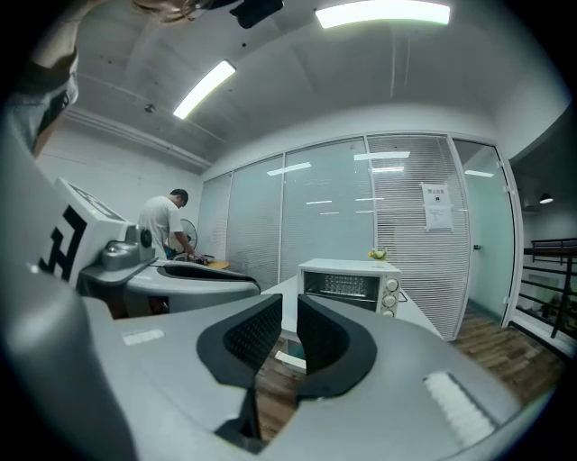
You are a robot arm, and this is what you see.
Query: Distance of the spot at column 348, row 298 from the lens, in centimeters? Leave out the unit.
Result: 66
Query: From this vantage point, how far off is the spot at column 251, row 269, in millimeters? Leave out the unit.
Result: 1902
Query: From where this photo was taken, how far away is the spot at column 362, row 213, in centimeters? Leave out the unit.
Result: 129
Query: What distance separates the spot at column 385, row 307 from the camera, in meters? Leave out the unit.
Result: 0.42
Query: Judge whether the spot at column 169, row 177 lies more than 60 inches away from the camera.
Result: yes
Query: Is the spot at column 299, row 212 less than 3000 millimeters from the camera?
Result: yes
